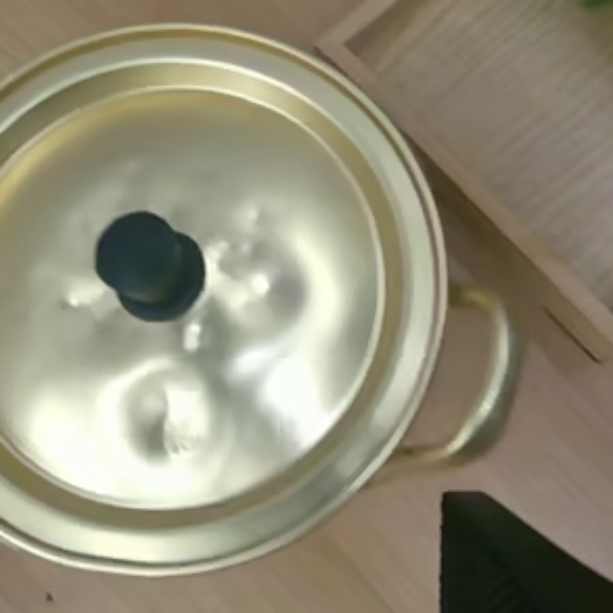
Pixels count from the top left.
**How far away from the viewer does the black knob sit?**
21.6 cm

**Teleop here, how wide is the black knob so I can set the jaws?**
3.4 cm

